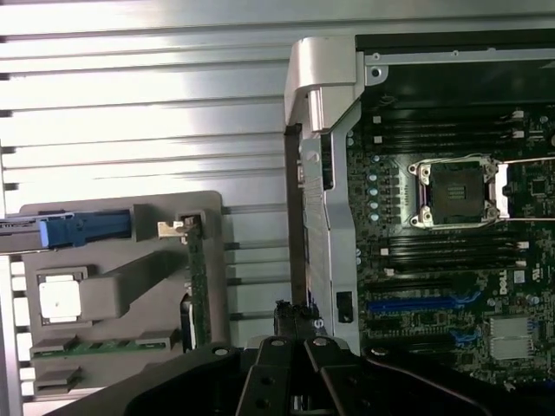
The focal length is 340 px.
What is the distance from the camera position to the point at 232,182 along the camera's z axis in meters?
0.38

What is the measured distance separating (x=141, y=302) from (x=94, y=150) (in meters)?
0.17

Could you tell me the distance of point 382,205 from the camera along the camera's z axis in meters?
0.36

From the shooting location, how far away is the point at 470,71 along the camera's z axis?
23.5 cm

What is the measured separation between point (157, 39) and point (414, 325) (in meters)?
0.42

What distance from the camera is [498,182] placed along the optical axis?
1.161ft

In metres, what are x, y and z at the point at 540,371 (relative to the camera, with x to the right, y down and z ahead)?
(0.290, 0.175, 0.372)

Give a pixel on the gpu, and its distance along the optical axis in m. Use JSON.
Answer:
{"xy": [194, 290], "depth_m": 0.303}

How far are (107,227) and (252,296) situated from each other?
17.1 centimetres

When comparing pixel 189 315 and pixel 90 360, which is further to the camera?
pixel 90 360

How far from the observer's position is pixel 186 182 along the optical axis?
1.237ft

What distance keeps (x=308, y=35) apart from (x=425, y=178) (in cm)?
20.1

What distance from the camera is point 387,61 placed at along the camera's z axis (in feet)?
0.69

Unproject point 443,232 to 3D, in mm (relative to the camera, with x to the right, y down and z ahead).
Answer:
(178, 22, 363)

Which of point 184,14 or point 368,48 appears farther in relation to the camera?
point 184,14

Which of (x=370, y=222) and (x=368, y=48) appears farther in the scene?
(x=370, y=222)

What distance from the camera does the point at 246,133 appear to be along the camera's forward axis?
0.38m

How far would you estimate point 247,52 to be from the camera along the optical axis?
372 mm
